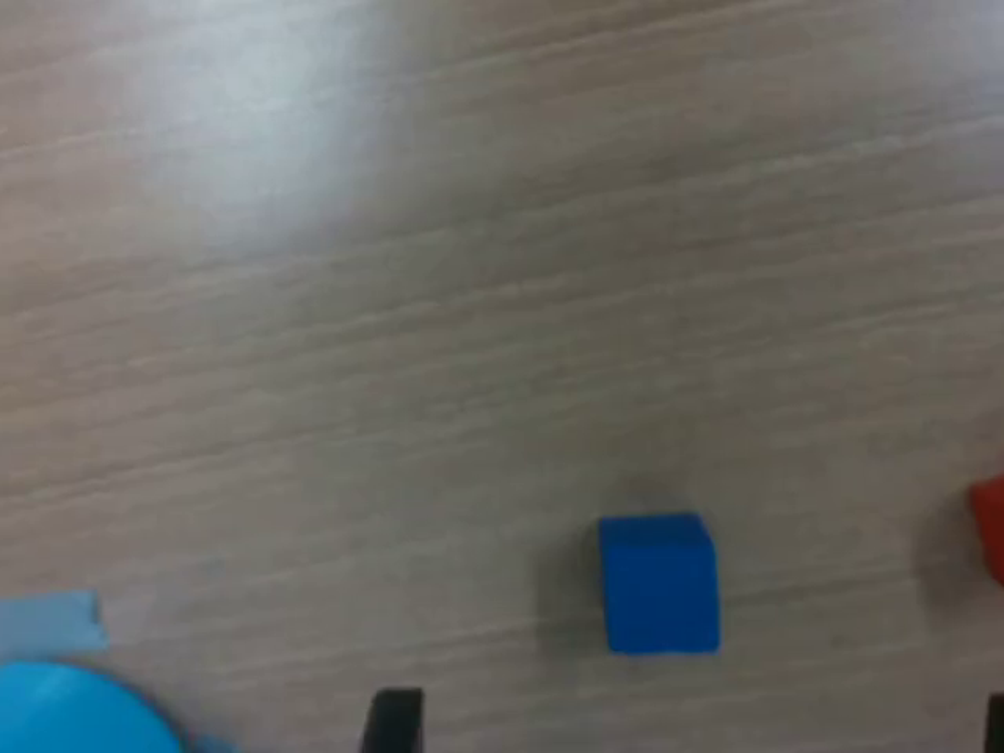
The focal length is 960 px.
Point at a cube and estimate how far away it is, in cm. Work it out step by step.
Position in the image: (661, 571)
Endpoints: (602, 589), (715, 581)
Size in pixels = √((715 - 602)² + (589 - 581)²) = 113 px
Actual size ≈ 2.5 cm
Depth = focal length × actual size / size in pixels = 960 × 2.5 / 113 = 21.2 cm
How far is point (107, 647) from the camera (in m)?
0.25
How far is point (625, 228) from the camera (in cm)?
23.5
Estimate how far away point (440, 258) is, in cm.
23.7
